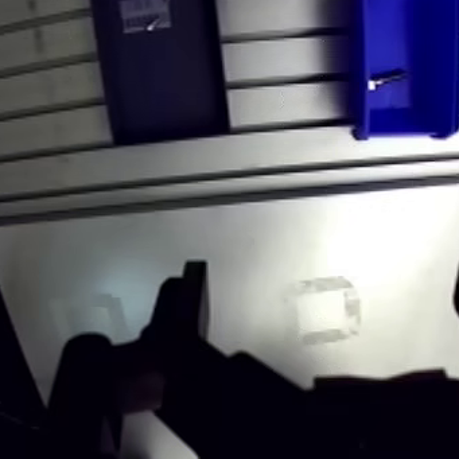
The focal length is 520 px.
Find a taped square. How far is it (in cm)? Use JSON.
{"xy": [325, 311], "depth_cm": 63.3}
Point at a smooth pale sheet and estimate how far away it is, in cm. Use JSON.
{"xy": [255, 249], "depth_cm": 60.0}
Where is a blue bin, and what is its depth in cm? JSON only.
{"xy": [417, 15], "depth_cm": 50.6}
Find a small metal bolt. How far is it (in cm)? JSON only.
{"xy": [388, 80], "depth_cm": 52.8}
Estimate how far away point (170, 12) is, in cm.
50.2
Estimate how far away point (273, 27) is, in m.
0.515
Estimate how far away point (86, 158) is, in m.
0.569
